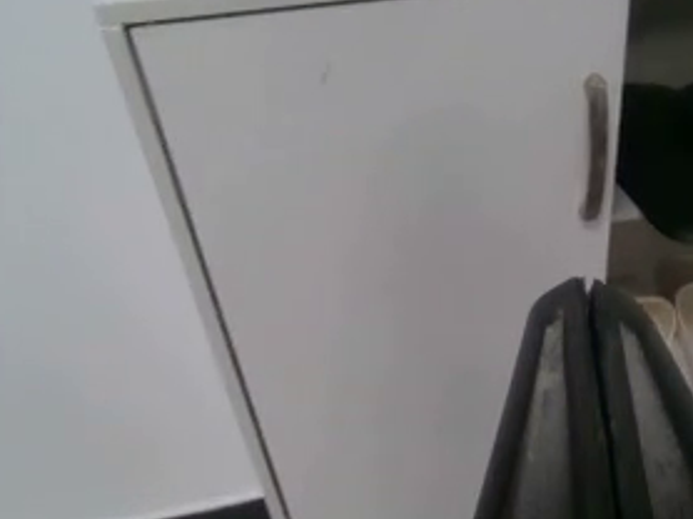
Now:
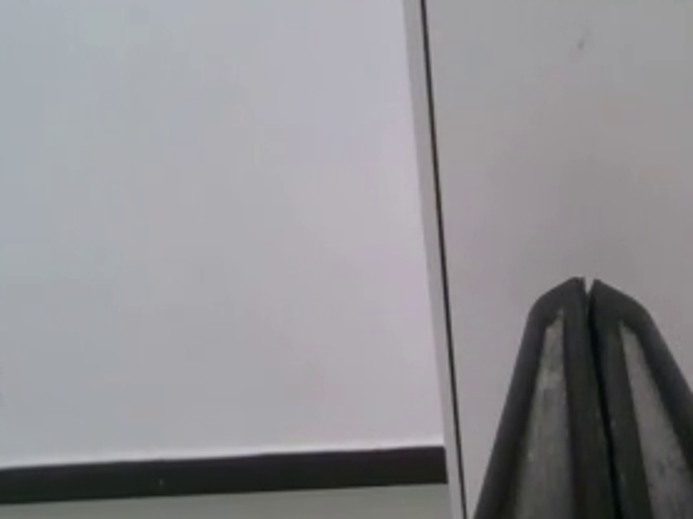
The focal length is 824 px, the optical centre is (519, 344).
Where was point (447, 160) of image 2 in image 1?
[200, 212]
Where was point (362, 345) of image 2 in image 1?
[183, 405]
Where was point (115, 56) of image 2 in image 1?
out of view
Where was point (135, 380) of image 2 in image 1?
out of view
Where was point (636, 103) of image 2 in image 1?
[397, 130]
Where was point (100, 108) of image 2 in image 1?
out of view
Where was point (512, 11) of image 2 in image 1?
[238, 46]
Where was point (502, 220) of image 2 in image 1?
[276, 268]
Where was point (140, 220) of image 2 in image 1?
out of view
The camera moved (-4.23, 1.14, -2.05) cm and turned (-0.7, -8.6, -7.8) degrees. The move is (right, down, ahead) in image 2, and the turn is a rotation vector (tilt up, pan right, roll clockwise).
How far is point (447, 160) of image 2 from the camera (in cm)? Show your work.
Same point in image 1: (200, 212)
Lens distortion: small
Without the rotation = (200, 212) rotated by (0.7, 8.6, 7.8) degrees = (355, 175)
Parallax in x = 355 − 447 = -92 px
Pixels from centre = 355 − 519 = -164 px
Depth = (focal length × move right − pixels from centre × move ahead) / parallax = (824 × (-4.23) − (-164) × (-2.05)) / (-92) = (-3485.52 − 336.2) / (-92) = -3821.72 / (-92) = 41.5 cm
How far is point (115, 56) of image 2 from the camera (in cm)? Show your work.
Same point in image 1: out of view, so can't triangulate
Depth by eye ≈ 62.0 cm
